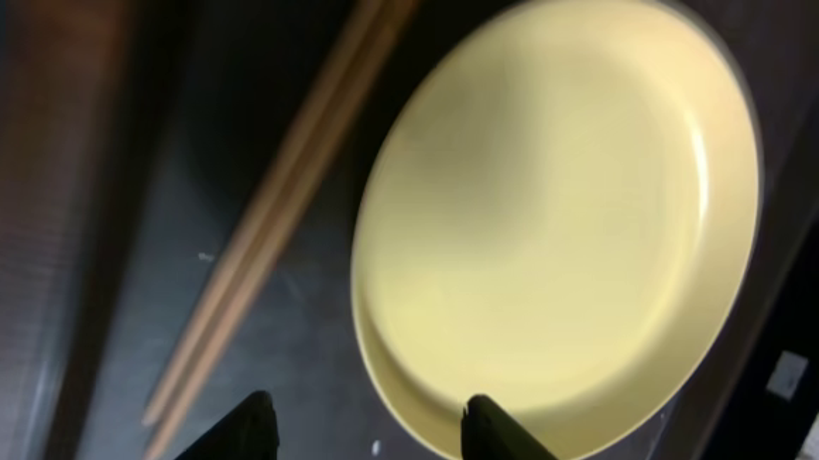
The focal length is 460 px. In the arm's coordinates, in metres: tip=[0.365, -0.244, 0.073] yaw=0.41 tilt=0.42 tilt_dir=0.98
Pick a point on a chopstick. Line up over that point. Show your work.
Chopstick: at (374, 50)
Going straight down, the gripper lands at: (293, 300)
Offset right in the image ≈ 0.029 m
Offset up in the image ≈ 0.084 m
Image right, in the arm's axes = (cos(yaw), sin(yaw)) = (cos(0.41), sin(0.41)) = (0.917, 0.399)
Image up, in the arm's axes = (-sin(yaw), cos(yaw)) = (-0.399, 0.917)
Move = offset right × image right + offset up × image up = 0.029 × (0.917, 0.399) + 0.084 × (-0.399, 0.917) = (-0.007, 0.089) m
Goal = tip + move = (0.365, -0.244) + (-0.007, 0.089) = (0.358, -0.155) m
Length of the move = √((-0.007)² + 0.089²) = 0.089 m
Lined up already (within 0.02 m)? 0.089 ≥ 0.02, so no
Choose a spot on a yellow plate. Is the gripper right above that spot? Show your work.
Yellow plate: at (557, 219)
Going straight down, the gripper lands at: (293, 300)
Offset right in the image ≈ 0.110 m
Offset up in the image ≈ 0.025 m
Image right, in the arm's axes = (cos(yaw), sin(yaw)) = (cos(0.41), sin(0.41)) = (0.917, 0.399)
Image up, in the arm's axes = (-sin(yaw), cos(yaw)) = (-0.399, 0.917)
Move = offset right × image right + offset up × image up = 0.110 × (0.917, 0.399) + 0.025 × (-0.399, 0.917) = (0.091, 0.067) m
Goal = tip + move = (0.365, -0.244) + (0.091, 0.067) = (0.456, -0.177) m
Length of the move = √(0.091² + 0.067²) = 0.113 m
Lined up (within 0.02 m)? 0.113 ≥ 0.02, so no
